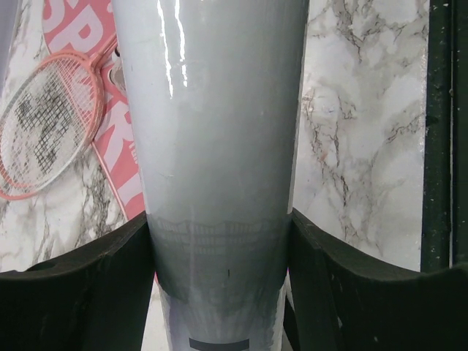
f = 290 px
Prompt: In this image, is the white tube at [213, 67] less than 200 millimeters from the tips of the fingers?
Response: yes

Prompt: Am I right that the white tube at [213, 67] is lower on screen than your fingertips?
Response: no

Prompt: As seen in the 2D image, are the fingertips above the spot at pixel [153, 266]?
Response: yes

